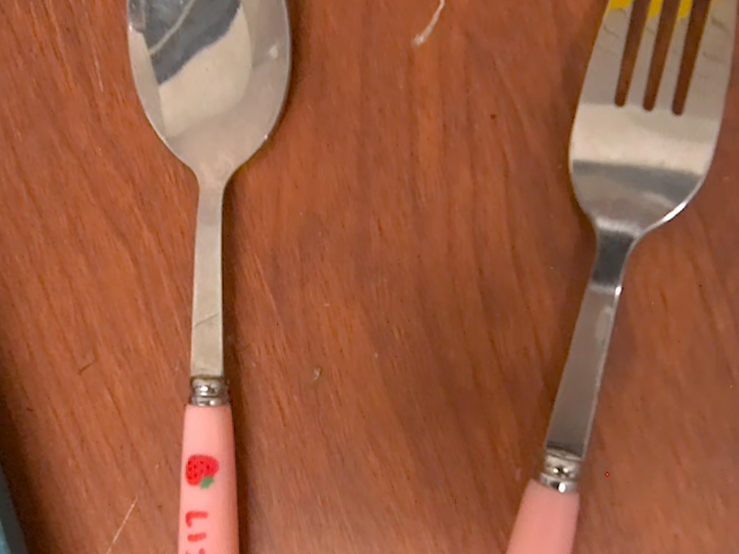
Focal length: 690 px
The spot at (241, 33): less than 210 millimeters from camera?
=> Yes.
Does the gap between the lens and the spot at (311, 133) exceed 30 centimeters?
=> No.
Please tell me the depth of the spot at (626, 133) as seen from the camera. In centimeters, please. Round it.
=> About 12 centimeters.
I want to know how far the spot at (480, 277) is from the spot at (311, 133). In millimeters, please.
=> About 45 millimeters.
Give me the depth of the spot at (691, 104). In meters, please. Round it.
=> About 0.12 meters.
